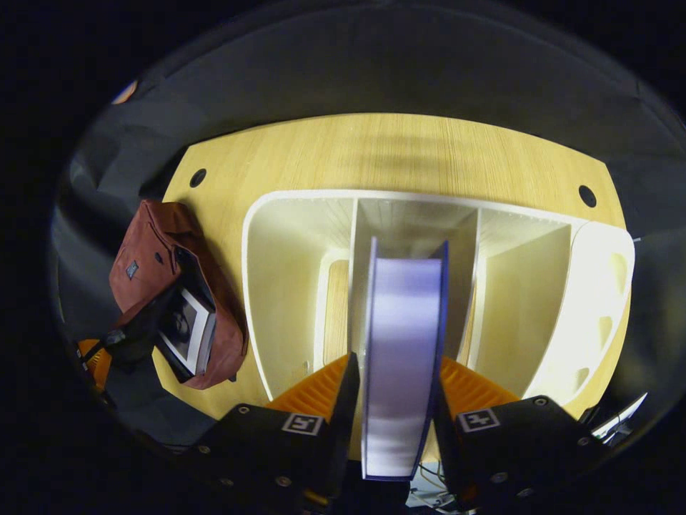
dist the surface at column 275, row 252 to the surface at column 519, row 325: 26.5 centimeters
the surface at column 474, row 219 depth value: 13.7 centimeters
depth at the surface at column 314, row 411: 8.2 centimeters
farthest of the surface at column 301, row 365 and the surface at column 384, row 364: the surface at column 301, row 365
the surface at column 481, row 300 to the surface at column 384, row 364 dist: 23.4 centimeters
